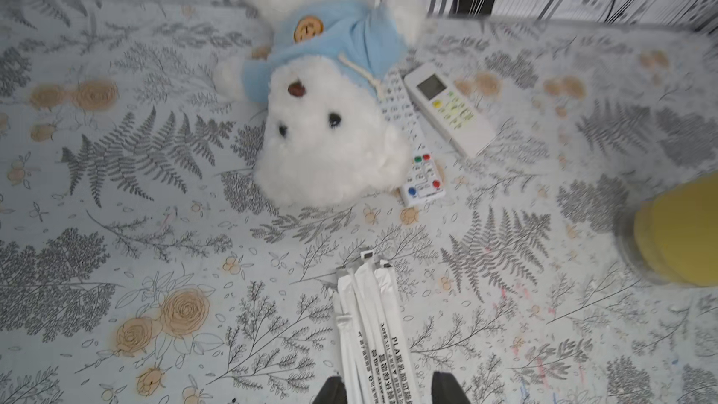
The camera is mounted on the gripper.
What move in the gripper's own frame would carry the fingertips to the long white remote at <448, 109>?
7.7 cm right, 4.3 cm up and 31.9 cm forward from the fingertips.
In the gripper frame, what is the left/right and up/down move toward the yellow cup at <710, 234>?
Aligning the claw with the yellow cup at <710, 234> in the gripper's frame takes 30.8 cm right and 4.5 cm down.
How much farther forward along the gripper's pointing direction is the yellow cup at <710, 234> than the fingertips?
About 17.7 cm.
